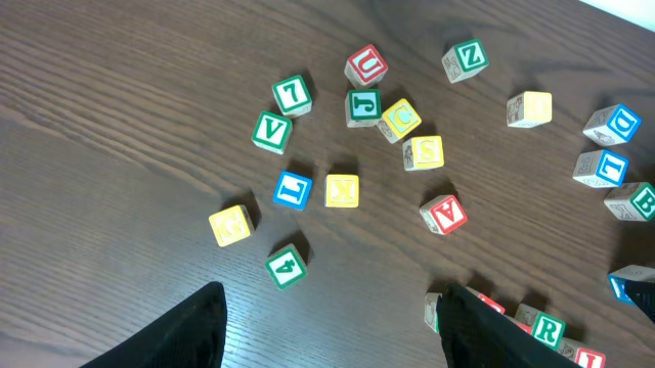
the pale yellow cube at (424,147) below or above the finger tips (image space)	above
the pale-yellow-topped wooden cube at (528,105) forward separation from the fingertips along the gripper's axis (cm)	26.3
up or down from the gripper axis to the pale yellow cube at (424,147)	down
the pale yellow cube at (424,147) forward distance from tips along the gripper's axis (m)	0.234
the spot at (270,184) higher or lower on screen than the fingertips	higher
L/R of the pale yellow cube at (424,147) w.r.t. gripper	right
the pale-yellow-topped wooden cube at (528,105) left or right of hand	right
